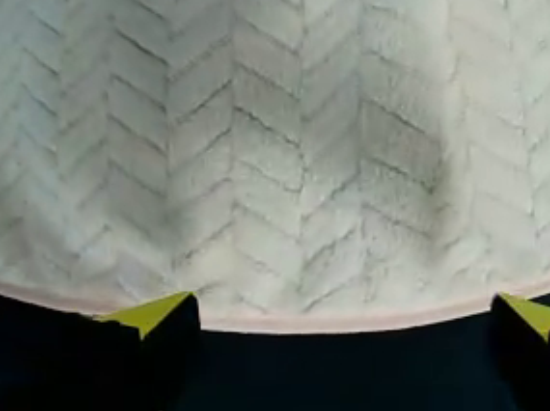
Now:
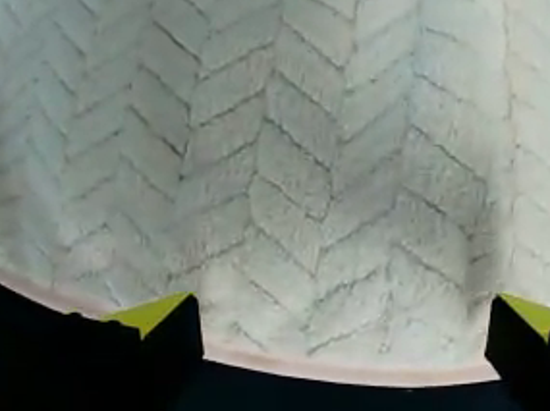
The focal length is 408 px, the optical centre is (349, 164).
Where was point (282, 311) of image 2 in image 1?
[277, 277]
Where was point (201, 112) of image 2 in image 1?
[176, 112]
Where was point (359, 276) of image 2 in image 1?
[339, 237]
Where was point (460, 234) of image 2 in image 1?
[421, 189]
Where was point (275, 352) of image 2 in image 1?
[274, 313]
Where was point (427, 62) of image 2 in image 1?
[373, 38]
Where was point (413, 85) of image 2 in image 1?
[363, 61]
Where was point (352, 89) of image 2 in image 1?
[308, 70]
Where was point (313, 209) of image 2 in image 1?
[290, 183]
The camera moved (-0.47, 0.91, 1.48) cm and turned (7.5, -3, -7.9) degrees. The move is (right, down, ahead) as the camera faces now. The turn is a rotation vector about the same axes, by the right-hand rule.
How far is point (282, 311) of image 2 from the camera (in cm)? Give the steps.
Match in image 1: (277, 277)
Lens distortion: too large to triangulate
Depth by eye ~ 12.7 cm
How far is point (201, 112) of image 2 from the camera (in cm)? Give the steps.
Match in image 1: (176, 112)
Lens distortion: too large to triangulate
Depth by eye ~ 13.8 cm
